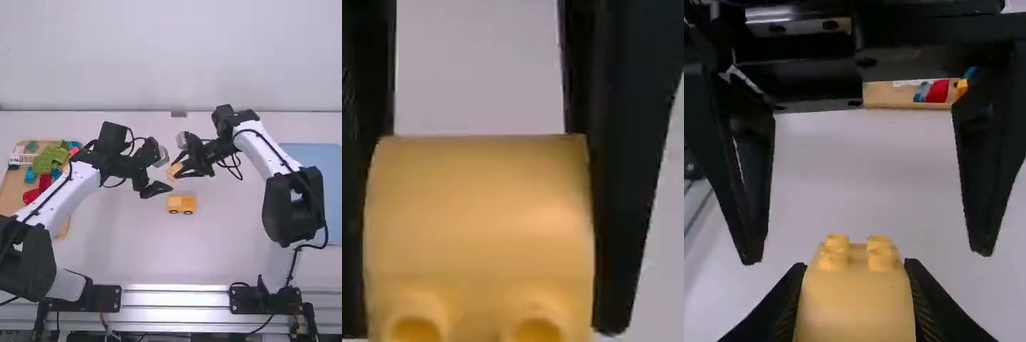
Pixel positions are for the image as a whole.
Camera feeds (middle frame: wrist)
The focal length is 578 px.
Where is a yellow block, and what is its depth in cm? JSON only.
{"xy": [478, 224], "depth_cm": 7.6}
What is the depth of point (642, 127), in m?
0.070
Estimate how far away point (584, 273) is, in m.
0.075
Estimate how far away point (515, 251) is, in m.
0.075
